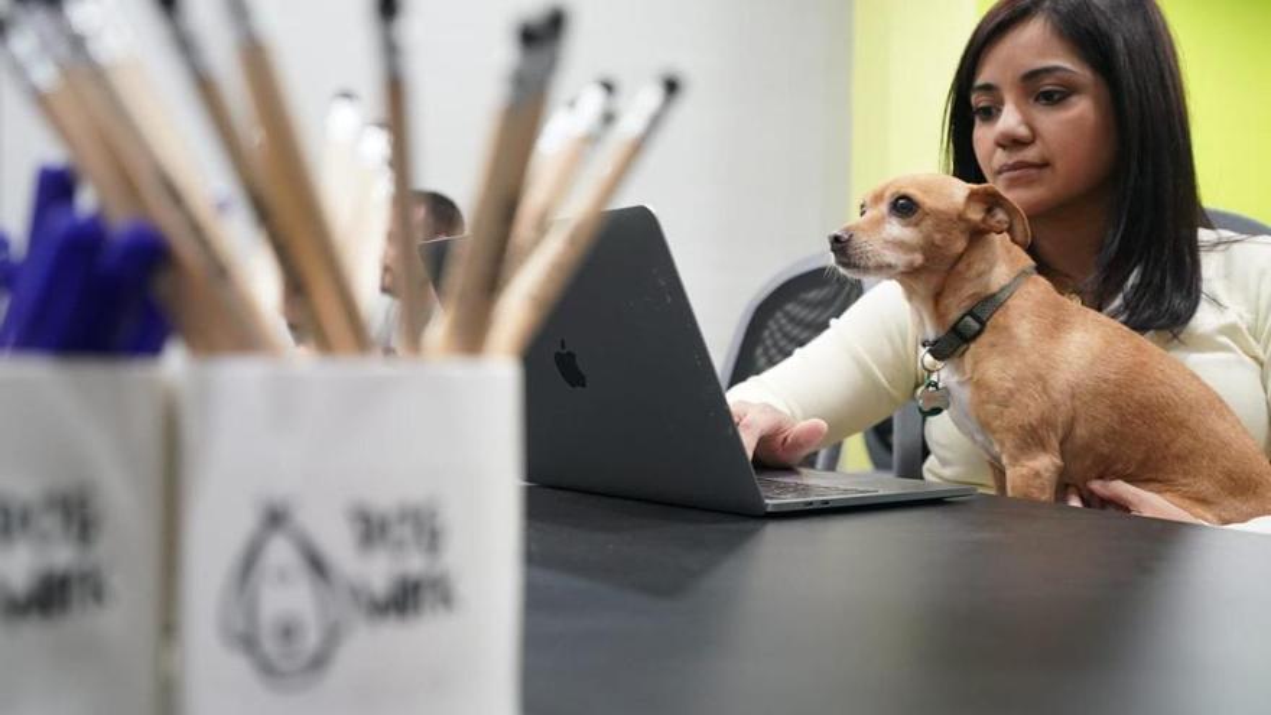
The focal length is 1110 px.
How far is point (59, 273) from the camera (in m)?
0.198
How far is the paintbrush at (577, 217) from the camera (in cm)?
23.3
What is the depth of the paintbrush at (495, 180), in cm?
20.7
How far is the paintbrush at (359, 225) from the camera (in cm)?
26.0
